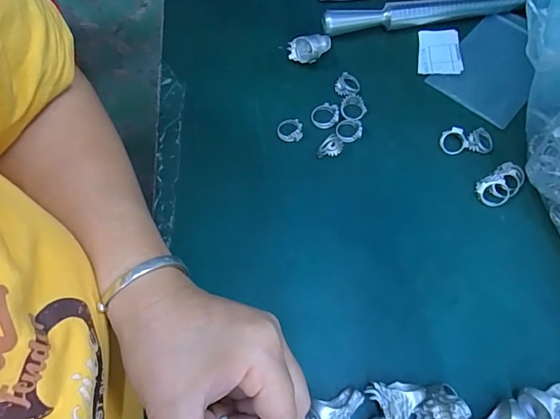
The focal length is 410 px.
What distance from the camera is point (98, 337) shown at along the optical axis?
0.202m

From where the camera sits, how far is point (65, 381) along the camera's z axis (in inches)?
7.01

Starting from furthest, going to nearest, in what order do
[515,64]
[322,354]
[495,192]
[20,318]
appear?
[515,64], [495,192], [322,354], [20,318]

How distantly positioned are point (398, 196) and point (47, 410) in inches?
10.34

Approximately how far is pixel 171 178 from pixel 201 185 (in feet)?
0.086

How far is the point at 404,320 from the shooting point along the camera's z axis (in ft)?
0.949

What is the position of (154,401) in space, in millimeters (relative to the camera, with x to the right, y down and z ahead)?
(-56, 86, 183)

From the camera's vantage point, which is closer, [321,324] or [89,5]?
[321,324]

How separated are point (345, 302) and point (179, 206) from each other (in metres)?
0.150

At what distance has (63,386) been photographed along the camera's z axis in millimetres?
178

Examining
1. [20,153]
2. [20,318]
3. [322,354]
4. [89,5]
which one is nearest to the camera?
[20,318]

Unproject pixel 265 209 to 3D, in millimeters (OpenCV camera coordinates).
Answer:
(-12, 0, 325)

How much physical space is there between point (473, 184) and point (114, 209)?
0.267m

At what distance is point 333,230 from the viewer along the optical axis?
12.40 inches

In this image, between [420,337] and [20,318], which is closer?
[20,318]

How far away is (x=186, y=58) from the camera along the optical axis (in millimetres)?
384

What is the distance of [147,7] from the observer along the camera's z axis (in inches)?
56.41

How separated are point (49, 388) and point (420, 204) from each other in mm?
268

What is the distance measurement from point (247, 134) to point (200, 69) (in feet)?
0.284

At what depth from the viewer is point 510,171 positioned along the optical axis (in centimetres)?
31.7

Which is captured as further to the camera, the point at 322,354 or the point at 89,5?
the point at 89,5

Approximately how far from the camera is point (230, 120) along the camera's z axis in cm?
35.8

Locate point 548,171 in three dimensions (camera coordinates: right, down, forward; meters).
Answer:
(0.202, -0.028, 0.307)
